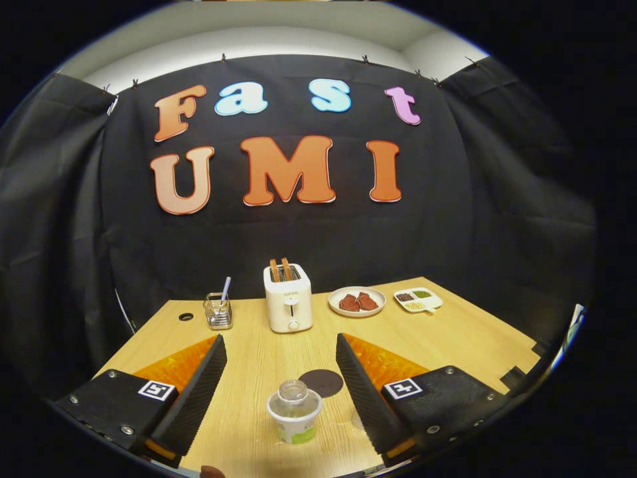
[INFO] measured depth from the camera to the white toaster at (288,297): 49 cm
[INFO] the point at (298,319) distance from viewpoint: 51 cm
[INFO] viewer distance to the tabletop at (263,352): 44 cm
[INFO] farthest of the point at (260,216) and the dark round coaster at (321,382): the point at (260,216)
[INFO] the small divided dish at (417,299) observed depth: 64 cm
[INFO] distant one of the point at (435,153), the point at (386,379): the point at (435,153)
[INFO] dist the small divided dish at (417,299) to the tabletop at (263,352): 50 cm
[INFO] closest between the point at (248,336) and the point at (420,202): the point at (248,336)
